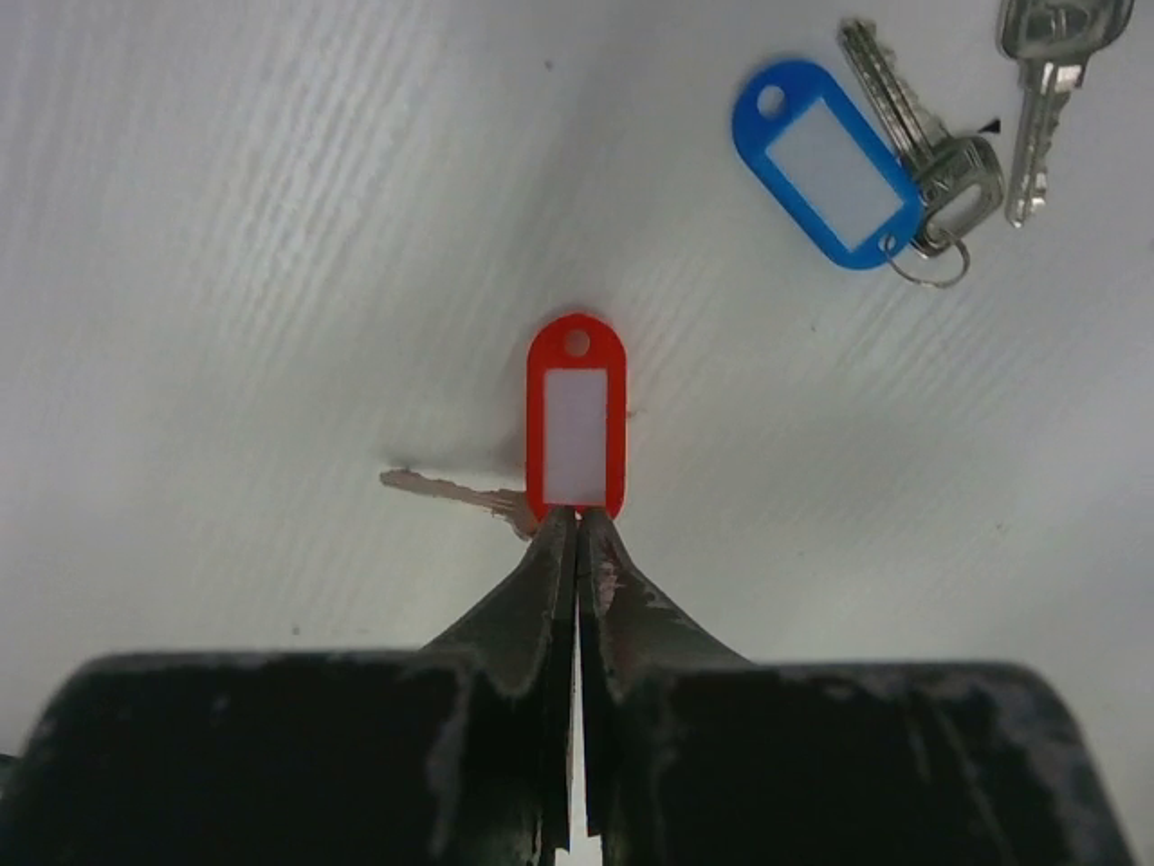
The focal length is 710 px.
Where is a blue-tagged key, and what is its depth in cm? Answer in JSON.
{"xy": [803, 136], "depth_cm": 14.2}
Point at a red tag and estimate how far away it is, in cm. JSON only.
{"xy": [574, 455], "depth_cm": 15.8}
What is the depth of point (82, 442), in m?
0.157
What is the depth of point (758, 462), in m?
0.180
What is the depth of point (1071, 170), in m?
0.154
